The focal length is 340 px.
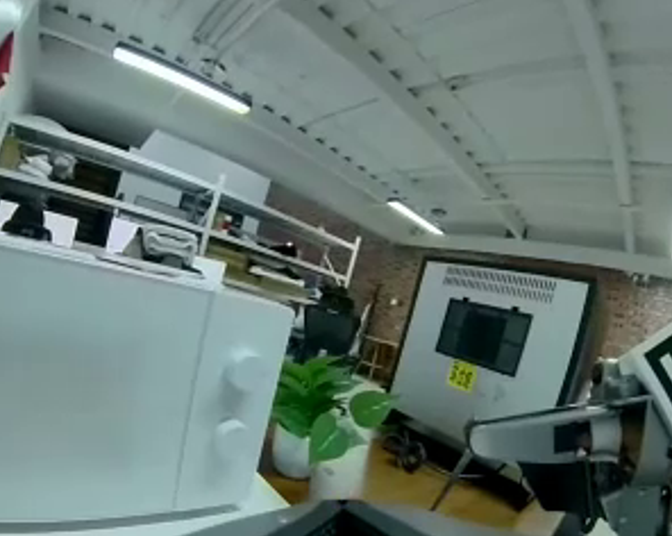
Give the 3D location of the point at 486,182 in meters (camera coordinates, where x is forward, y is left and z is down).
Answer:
(3.681, -1.649, -0.979)

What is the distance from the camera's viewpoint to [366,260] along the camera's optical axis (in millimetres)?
5223

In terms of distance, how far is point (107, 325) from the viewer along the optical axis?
0.803 ft

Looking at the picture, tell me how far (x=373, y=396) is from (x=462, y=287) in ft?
1.415

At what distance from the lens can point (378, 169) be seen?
4352 millimetres

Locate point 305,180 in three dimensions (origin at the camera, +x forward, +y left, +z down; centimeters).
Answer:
(442.4, 38.5, -112.4)

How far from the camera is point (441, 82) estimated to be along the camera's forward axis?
2560 mm

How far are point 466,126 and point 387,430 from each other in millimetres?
2976

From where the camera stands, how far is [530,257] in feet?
13.916

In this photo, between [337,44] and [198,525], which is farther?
[337,44]

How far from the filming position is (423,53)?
2.320 m

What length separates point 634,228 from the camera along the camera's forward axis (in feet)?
10.419

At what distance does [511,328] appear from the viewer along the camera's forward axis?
680mm

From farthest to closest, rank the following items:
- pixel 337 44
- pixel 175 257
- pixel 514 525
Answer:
pixel 337 44, pixel 175 257, pixel 514 525

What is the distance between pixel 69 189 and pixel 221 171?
1.988m

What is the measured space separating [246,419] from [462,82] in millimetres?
2872

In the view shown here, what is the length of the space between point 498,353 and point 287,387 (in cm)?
46.2

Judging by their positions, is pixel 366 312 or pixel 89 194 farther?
pixel 366 312

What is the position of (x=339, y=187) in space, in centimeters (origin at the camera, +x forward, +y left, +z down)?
(465.1, -4.6, -108.4)

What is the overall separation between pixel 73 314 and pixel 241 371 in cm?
15.8

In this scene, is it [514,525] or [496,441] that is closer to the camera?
[496,441]

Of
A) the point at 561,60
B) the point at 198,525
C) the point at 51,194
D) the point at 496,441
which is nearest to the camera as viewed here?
the point at 496,441

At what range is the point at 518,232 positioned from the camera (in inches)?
172.97
